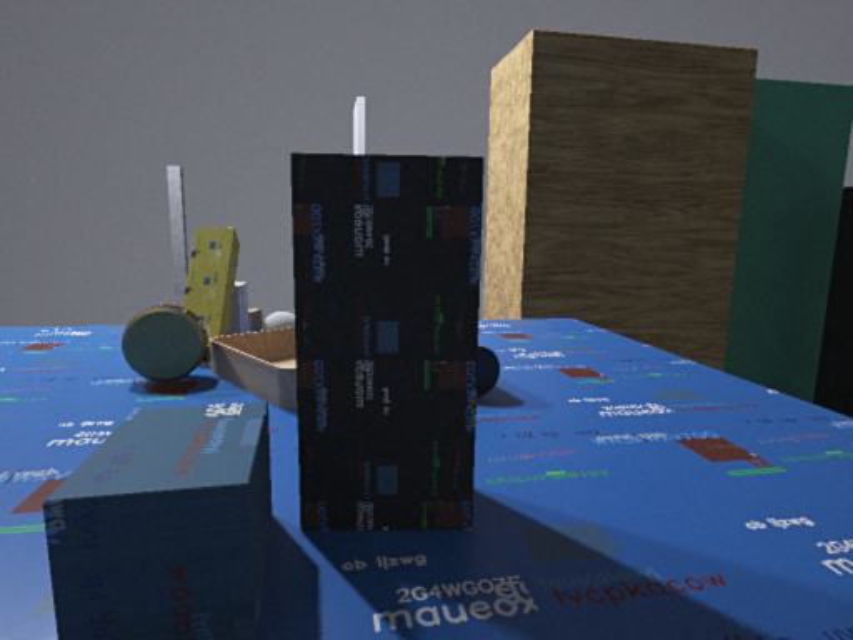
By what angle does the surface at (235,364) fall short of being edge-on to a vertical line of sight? 0 deg
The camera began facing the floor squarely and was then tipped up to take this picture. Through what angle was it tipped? 81 deg
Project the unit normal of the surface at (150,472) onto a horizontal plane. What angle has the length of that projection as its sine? 0 deg
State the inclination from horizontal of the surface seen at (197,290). 51 deg
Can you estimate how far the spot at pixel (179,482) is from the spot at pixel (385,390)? 11 cm
